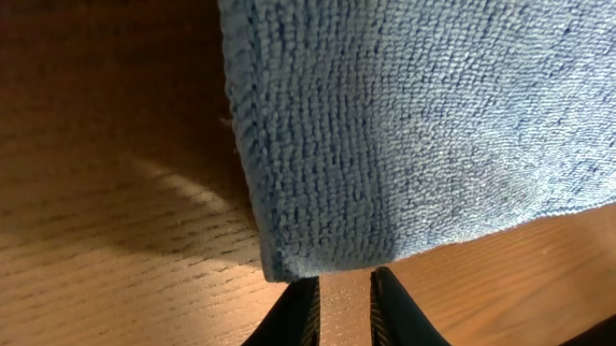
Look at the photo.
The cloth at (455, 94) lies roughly 6 centimeters from the fingertips.
